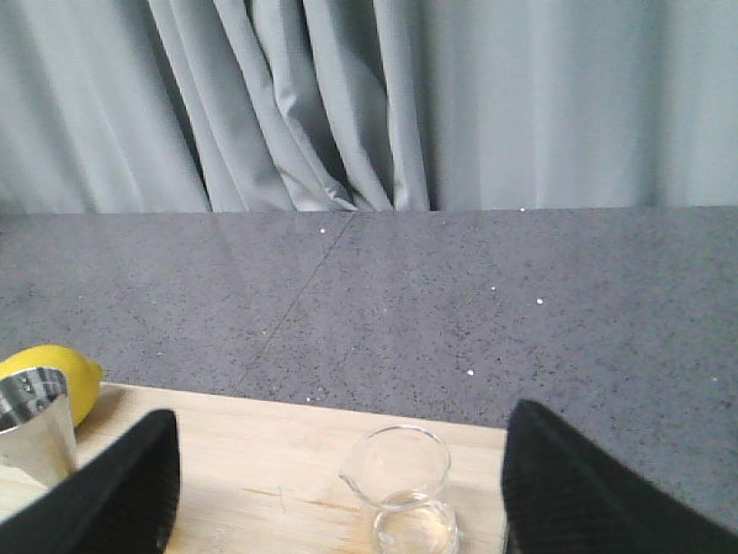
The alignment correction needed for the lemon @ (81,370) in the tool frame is 7.1 inches to the left and 5.2 inches down.
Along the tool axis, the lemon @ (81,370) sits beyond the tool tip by 10.8 inches.
